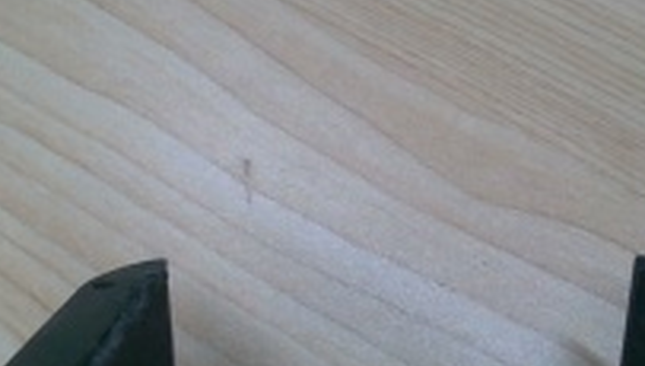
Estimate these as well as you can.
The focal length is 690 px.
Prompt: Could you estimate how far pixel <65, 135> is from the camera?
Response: approx. 13.4cm

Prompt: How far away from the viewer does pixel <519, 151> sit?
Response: approx. 13.0cm

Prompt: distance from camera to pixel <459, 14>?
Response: approx. 15.2cm

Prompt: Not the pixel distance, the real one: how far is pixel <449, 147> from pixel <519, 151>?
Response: approx. 1.3cm

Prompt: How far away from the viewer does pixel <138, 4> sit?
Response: approx. 15.5cm

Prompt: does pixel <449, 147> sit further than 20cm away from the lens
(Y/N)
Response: N

